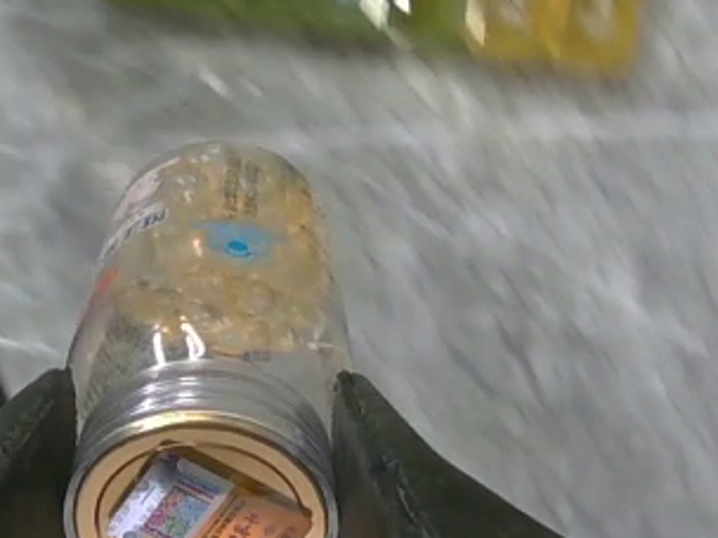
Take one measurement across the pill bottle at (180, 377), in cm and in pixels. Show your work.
Real size ≈ 4.1 cm
Edges: (71, 369), (332, 389)
Apparent size = √((332 − 71)² + (389 − 369)²) = 262 px
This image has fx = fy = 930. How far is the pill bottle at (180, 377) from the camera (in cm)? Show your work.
Depth = focal length × real size ÷ apparent size = 930 × 4.1 ÷ 262 = 14.6 cm
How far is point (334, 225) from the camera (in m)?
0.369
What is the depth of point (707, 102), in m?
0.346
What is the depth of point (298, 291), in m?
0.155
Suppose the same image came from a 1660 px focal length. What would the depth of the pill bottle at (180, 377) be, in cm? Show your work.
Depth = focal length × real size ÷ apparent size = 1660 × 4.1 ÷ 262 = 26.0 cm
